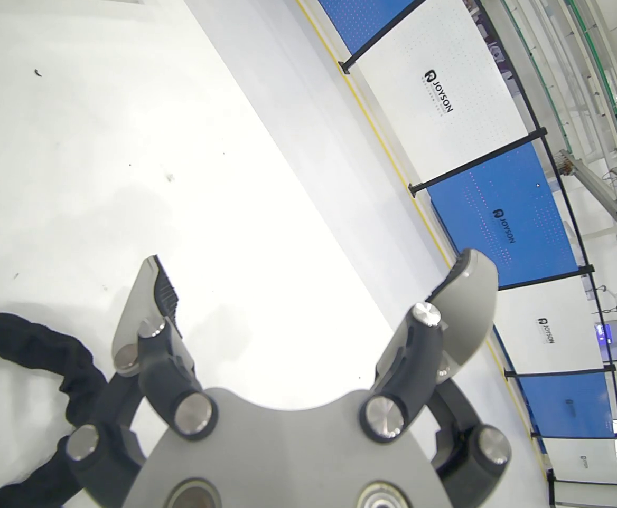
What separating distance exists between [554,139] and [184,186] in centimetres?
605.1

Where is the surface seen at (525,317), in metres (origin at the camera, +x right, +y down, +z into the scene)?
(2.504, 0.744, 2.955)

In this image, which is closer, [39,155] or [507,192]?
[39,155]

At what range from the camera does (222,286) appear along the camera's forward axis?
0.25m

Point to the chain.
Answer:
(22, 333)

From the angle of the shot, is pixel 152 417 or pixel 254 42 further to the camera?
pixel 254 42

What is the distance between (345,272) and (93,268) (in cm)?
31.2

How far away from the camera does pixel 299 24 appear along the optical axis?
6.694 ft

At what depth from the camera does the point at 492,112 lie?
209.2cm

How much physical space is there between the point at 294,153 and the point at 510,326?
335.3 cm

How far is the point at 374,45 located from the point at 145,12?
8.734ft

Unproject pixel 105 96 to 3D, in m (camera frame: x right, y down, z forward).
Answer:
(-0.189, -0.145, 0.210)

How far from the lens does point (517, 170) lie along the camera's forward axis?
88.17 inches

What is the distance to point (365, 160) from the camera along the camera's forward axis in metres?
2.12

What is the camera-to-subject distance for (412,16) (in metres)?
1.96

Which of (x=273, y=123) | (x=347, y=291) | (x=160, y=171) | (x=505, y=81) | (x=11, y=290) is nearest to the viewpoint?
(x=11, y=290)

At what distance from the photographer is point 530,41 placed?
3.28 meters

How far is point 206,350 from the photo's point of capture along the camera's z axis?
0.22m
